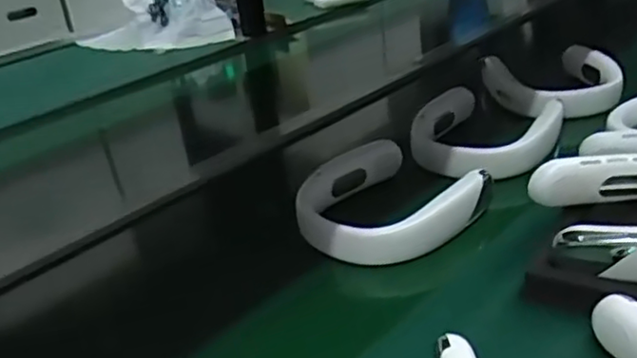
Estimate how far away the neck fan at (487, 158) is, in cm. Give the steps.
Opposite edges: (411, 124), (555, 146)
Physical size ≈ 19.7 cm
Apparent size = √((555 - 411)² + (146 - 124)²) = 146 px
Focal length ≈ 670 px
Distance = focal length · physical size / apparent size = 670 · 19.7 / 146 = 90.4 cm
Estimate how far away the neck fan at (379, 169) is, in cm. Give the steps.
Opposite edges: (295, 203), (485, 203)
Physical size ≈ 21.8 cm
Apparent size = 485 - 295 = 190 px
Distance = focal length · physical size / apparent size = 670 · 21.8 / 190 = 76.9 cm
